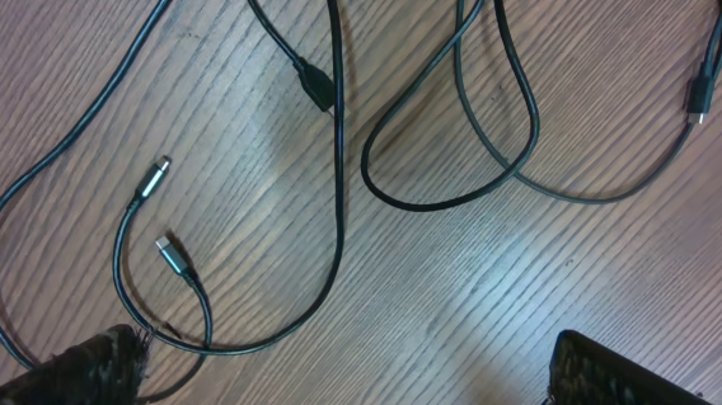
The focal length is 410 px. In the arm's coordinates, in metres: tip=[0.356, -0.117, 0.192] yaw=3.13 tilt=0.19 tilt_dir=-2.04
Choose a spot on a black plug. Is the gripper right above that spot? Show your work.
Black plug: at (317, 86)
Going straight down, the gripper lands at: (331, 175)
Gap right in the image ~ -0.009 m
Gap up in the image ~ 0.060 m
Image right, in the arm's axes = (cos(yaw), sin(yaw)) = (cos(3.13), sin(3.13)) = (-1.000, 0.012)
Image up, in the arm's axes = (-sin(yaw), cos(yaw)) = (-0.012, -1.000)
Move = gap right * image right + gap up * image up = -0.009 * (-1.000, 0.012) + 0.060 * (-0.012, -1.000) = (0.008, -0.060) m
New position = tip + move = (0.356, -0.117) + (0.008, -0.060) = (0.364, -0.177) m
Length of the move = sqrt(0.008**2 + (-0.060)**2) = 0.061 m
Lined up (within 0.02 m)? 0.061 >= 0.02, so no
